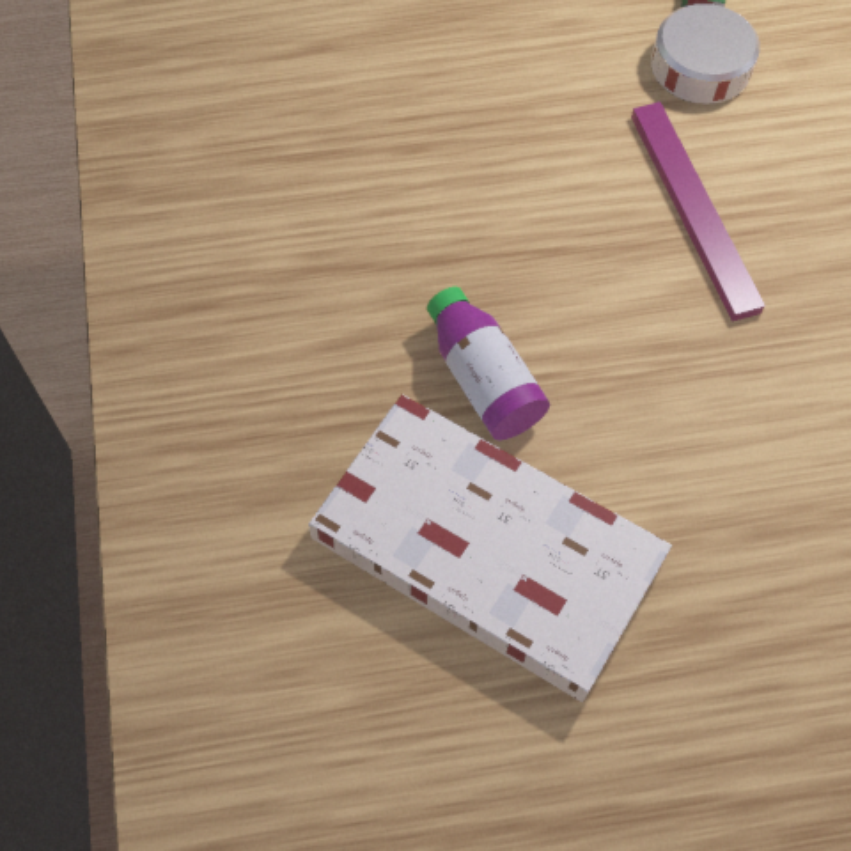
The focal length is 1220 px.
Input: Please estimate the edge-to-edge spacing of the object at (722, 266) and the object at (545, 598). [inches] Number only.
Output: 7.8
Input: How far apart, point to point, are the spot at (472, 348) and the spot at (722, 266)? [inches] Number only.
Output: 8.6
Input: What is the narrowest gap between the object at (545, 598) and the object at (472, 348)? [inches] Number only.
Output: 0.3
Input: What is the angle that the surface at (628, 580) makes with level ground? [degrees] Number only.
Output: 0
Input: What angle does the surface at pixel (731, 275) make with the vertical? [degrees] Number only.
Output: 90
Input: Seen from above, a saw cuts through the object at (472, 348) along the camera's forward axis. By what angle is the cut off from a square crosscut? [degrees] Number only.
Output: 62
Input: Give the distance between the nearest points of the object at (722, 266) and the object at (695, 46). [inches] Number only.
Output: 0.7
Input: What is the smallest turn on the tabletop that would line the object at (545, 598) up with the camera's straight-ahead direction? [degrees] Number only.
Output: 59
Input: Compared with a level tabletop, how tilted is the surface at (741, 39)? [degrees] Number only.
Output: 0
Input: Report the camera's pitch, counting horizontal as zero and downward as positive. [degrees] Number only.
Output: 64
